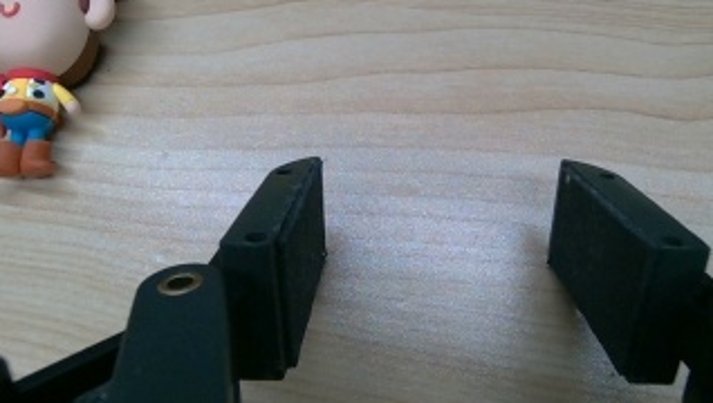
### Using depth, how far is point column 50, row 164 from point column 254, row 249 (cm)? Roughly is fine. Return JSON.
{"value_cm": 8}

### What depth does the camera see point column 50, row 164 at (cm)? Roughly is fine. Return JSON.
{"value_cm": 12}

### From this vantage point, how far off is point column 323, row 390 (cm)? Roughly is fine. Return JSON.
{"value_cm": 10}

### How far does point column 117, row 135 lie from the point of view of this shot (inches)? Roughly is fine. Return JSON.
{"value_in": 5}

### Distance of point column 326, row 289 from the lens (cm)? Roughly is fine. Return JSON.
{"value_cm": 11}

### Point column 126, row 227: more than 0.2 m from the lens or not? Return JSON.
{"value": false}

